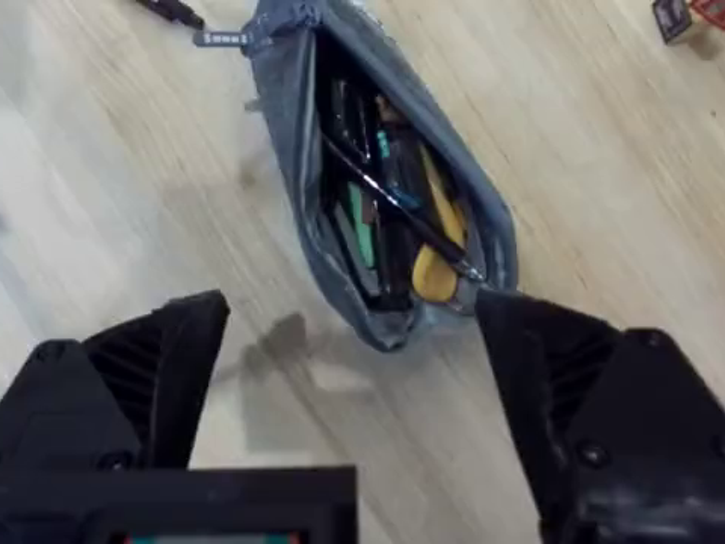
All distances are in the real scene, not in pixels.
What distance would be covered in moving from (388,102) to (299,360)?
0.166 meters

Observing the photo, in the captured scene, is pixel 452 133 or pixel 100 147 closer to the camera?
pixel 452 133

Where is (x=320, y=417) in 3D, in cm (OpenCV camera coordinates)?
(-2.6, 9.2, 34.8)

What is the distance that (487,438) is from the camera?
0.350 m

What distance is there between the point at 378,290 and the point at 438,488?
0.435 feet

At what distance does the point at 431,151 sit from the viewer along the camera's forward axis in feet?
1.008

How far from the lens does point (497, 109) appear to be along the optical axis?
1.187 ft

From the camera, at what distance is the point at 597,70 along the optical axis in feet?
1.199

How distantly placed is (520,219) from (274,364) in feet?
0.600

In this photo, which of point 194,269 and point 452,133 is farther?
point 194,269

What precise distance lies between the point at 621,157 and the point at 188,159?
28.1 cm

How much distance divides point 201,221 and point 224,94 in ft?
0.278

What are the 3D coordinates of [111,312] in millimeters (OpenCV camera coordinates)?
(-160, 25, 347)

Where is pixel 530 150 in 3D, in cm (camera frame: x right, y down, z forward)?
(10.9, -7.9, 36.1)

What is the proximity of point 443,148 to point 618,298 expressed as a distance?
0.567 ft

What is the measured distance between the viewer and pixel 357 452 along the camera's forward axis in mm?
347

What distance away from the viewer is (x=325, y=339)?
350 mm

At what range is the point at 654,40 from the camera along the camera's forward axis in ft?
1.206

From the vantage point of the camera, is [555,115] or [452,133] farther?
[555,115]

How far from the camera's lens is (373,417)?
0.349 m

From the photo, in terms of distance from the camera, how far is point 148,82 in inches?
13.99
